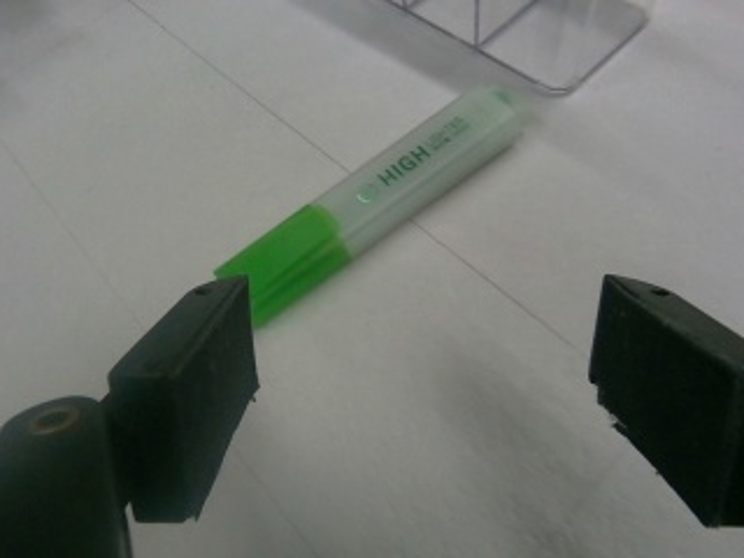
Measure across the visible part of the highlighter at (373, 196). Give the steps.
Real size ≈ 2.3 cm
Endpoints: (356, 172), (396, 227)
Size in the image = √((396 − 356)² + (227 − 172)²) = 68 px
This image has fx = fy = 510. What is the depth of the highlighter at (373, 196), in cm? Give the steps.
Distance = focal length × real size / size in the image = 510 × 2.3 / 68 = 17.2 cm
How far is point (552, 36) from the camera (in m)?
0.204
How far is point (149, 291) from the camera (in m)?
0.179
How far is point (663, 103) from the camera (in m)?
0.182
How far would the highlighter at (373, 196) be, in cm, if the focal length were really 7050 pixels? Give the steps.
Distance = focal length × real size / size in the image = 7050 × 2.3 / 68 = 238.5 cm
